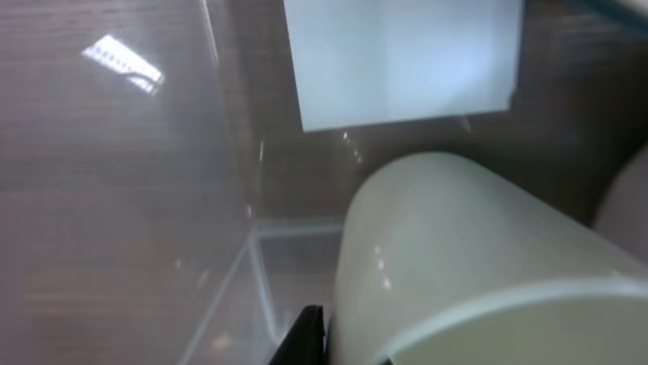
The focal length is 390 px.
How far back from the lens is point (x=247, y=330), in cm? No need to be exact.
Around 19 centimetres
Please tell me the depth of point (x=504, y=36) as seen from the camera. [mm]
Around 125 millimetres
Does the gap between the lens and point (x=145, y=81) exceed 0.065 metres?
Yes
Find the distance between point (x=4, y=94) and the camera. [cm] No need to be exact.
Around 14 centimetres
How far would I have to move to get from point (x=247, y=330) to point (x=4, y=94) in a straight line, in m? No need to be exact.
Around 0.14 metres
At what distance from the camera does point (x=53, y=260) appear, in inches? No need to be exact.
Around 7 inches
